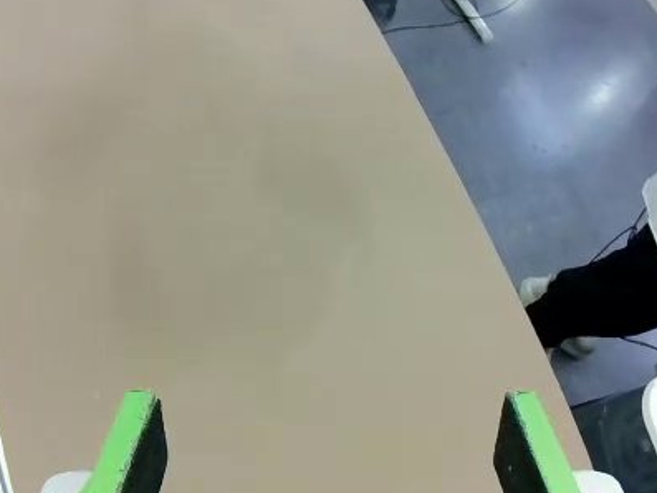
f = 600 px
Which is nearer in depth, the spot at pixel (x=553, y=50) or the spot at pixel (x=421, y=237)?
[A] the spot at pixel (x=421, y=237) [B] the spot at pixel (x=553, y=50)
[A]
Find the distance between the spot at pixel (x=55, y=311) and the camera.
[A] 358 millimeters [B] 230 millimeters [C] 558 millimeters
[C]
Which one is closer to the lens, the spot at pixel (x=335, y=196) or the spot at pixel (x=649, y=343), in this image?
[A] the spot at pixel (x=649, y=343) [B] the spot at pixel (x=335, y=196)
[B]
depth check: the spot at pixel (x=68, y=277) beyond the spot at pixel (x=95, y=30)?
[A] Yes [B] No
[B]
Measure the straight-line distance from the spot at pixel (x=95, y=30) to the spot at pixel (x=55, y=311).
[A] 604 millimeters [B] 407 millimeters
[B]
